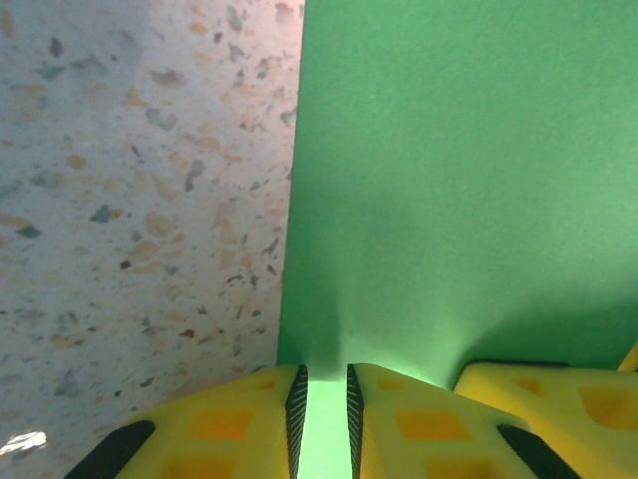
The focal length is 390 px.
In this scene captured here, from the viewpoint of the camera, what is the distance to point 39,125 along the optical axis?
0.046 metres

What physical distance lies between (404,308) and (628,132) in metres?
0.058

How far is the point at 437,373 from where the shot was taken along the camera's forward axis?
0.321 feet

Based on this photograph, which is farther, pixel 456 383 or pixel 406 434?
pixel 456 383

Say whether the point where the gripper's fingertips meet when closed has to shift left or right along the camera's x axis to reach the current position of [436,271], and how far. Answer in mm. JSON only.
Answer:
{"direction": "right", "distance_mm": 24}

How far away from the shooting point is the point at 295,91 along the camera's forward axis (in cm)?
6.3

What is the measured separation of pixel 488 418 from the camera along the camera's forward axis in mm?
64

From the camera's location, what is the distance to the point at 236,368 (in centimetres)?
8.0

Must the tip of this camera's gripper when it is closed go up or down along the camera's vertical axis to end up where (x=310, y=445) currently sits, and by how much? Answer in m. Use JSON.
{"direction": "down", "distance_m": 0.018}

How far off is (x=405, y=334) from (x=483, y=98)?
53 millimetres

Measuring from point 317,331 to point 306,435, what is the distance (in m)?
0.031

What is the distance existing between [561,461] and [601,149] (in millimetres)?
60

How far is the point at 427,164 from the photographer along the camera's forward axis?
73mm

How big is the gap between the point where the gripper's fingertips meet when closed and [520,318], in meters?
0.051

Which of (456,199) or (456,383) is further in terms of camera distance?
(456,383)

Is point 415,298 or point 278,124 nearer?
point 278,124

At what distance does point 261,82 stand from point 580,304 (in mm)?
93

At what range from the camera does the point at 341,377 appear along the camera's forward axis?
0.302 feet

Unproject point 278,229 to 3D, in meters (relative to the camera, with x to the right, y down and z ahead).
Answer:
(-0.007, -0.002, 0.072)

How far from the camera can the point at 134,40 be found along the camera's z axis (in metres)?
0.048

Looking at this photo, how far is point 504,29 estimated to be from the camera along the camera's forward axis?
0.215ft

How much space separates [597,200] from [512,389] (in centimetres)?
4.5

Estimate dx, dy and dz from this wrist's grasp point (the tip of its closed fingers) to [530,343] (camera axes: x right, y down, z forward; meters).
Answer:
(0.054, -0.007, 0.008)

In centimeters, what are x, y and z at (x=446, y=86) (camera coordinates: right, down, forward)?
(2.2, -2.7, 6.7)

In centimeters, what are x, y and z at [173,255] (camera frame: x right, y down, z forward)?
(-2.3, 0.3, 6.2)
